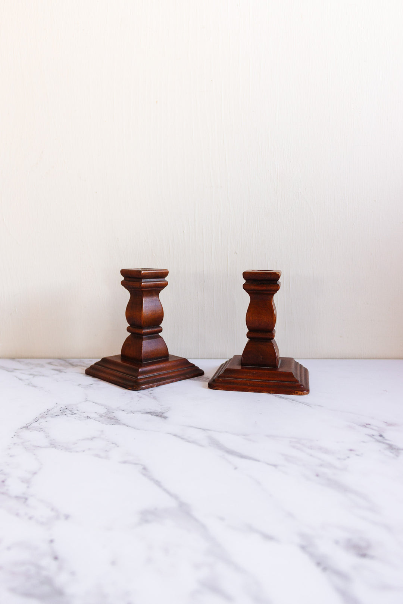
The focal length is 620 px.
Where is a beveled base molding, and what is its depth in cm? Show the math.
Location: (143, 371)
Edges: (85, 371), (203, 371)
Size in pixels = 203 - 85 = 118 px
Real size ≈ 12.5 cm
Distance = focal length × real size / size in pixels = 620 × 12.5 / 118 = 65.7 cm
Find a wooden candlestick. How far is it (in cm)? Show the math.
Location: (261, 346)
Edges: (260, 270), (263, 391)
Size in pixels = √((263 - 260)² + (391 - 270)²) = 121 px
Real size ≈ 12.3 cm
Distance = focal length × real size / size in pixels = 620 × 12.3 / 121 = 63.0 cm
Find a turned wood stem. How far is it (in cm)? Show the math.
Location: (261, 319)
Edges: (260, 366), (261, 270)
Size in pixels = √((261 - 260)² + (366 - 270)²) = 96 px
Real size ≈ 9.8 cm
Distance = focal length × real size / size in pixels = 620 × 9.8 / 96 = 63.3 cm
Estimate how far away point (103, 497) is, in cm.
43.4
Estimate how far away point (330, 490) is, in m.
0.441
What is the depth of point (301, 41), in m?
0.726
